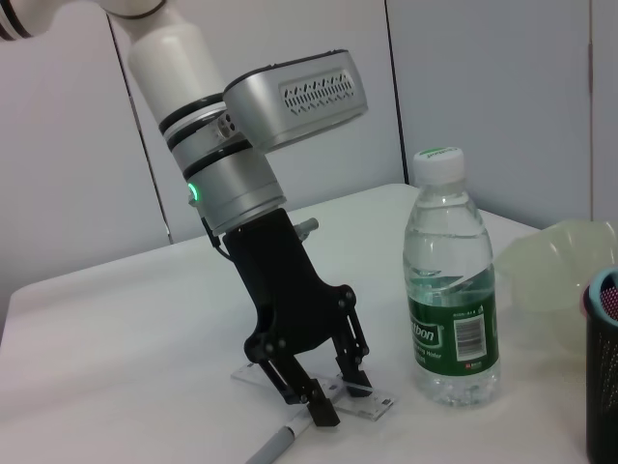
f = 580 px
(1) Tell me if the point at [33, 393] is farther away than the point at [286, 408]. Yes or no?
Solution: yes
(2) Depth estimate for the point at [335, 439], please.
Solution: 401 mm or so.
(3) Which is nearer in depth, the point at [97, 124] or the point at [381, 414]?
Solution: The point at [381, 414] sits closer.
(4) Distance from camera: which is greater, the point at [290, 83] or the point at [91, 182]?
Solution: Looks like the point at [91, 182].
